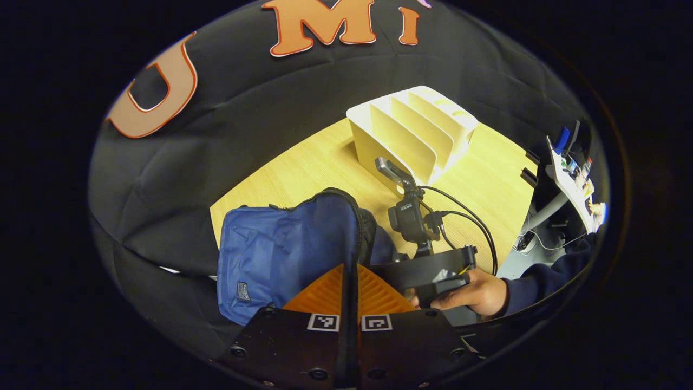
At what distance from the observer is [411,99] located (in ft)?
1.398

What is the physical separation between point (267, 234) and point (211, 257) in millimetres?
542

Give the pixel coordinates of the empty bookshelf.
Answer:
(414, 130)

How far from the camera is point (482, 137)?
50.0 cm

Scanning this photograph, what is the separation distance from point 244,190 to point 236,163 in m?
0.116

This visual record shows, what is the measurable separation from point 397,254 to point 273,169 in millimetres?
507

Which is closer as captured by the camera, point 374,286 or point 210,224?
point 374,286

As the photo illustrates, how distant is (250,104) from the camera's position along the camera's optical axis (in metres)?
0.356

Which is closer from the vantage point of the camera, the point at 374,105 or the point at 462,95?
the point at 374,105

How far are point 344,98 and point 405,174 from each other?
47.3cm

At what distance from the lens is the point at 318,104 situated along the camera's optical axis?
0.502 m

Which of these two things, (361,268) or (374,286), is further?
(361,268)

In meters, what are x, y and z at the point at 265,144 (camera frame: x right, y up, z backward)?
(-0.275, 0.212, -0.521)

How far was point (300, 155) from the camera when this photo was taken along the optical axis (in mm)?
583

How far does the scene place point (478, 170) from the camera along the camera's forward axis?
0.431 metres

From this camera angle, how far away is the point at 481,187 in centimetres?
40.3

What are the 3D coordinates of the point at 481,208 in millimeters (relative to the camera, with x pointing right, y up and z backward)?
(386, -29, -372)

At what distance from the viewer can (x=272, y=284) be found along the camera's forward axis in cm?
26.8
